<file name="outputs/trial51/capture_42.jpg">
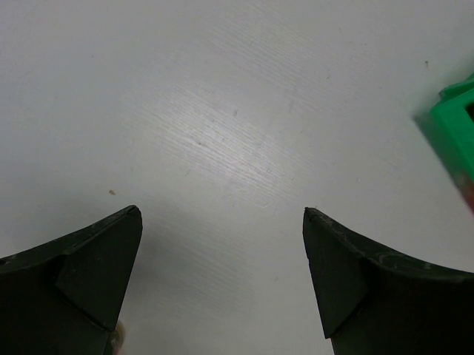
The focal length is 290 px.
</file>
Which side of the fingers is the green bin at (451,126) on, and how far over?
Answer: Right: 0.258 metres
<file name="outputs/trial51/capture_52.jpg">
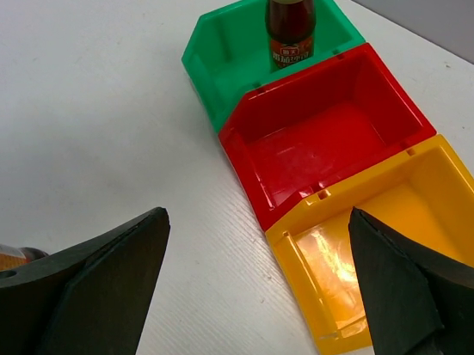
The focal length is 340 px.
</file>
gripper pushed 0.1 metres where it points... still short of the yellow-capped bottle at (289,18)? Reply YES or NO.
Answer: YES
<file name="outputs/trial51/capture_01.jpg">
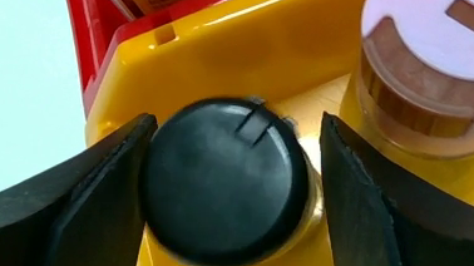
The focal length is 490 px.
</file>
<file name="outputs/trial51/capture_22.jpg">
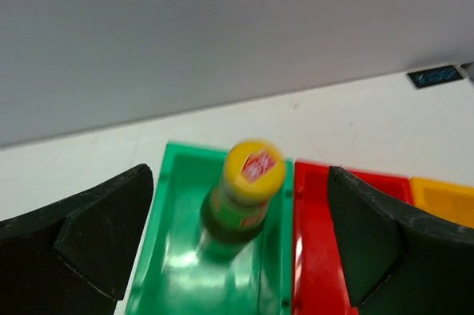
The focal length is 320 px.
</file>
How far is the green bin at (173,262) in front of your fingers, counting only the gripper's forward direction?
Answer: Roughly 0.016 metres
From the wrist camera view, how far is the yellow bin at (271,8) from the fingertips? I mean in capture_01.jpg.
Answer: Roughly 0.043 metres
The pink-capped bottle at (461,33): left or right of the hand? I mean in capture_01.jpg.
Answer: Right
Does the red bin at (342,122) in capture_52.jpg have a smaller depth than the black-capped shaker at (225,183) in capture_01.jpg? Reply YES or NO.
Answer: NO
